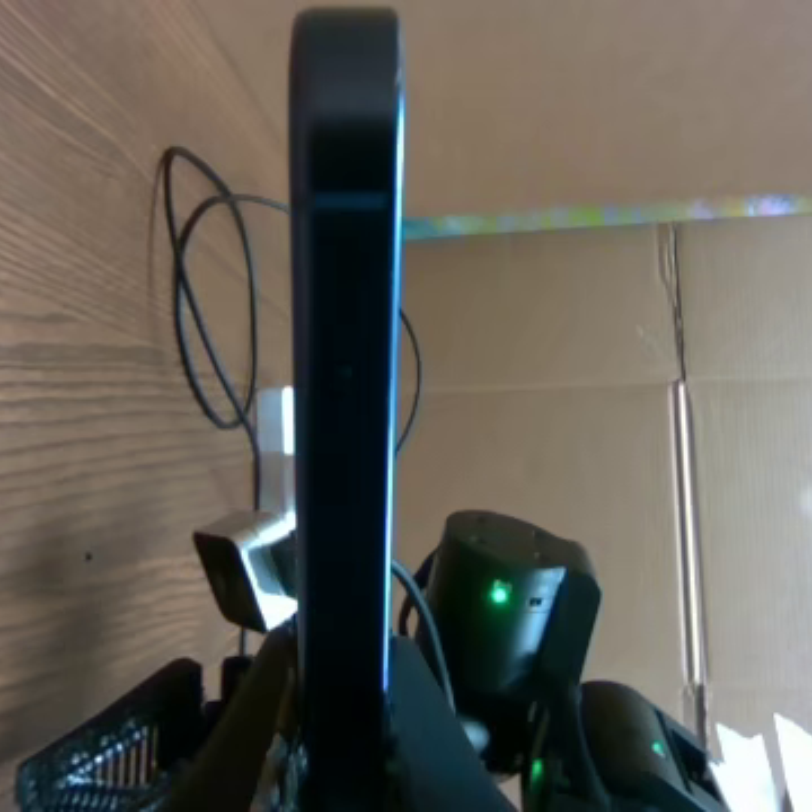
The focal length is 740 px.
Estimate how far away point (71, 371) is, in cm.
33.4
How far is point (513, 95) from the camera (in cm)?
66.7
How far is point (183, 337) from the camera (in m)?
0.464
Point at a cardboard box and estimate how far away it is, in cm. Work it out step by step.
Pixel: (704, 380)
Edge pixels: (703, 221), (739, 730)
Apparent span = √((739 - 703)² + (730 - 221)²) = 510 px
True span ≈ 63.9 cm
Depth = focal length · true span / apparent span = 740 · 63.9 / 510 = 92.7 cm
